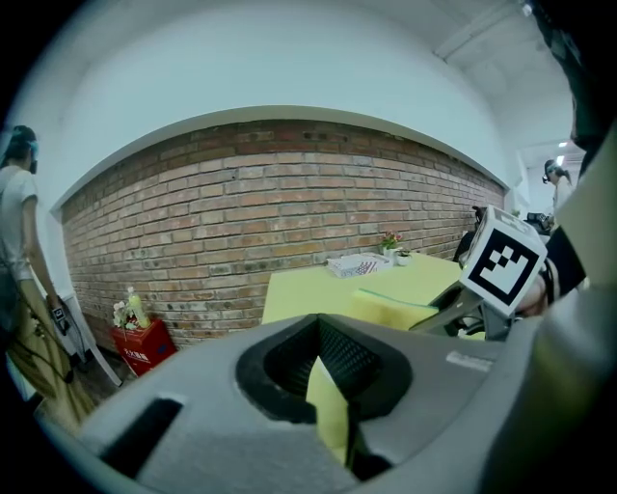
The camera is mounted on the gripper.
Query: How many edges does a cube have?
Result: A cube has twelve edges.
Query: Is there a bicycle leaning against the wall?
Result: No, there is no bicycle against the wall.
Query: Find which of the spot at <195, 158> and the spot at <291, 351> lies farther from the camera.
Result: The spot at <195, 158> sits farther back.
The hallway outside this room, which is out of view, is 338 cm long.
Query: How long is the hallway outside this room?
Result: 338 cm.
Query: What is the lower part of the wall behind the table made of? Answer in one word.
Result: Brick.
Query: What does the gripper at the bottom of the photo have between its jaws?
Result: It has a thin, flat yellow piece of material between its jaws.
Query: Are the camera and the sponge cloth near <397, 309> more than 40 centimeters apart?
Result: no
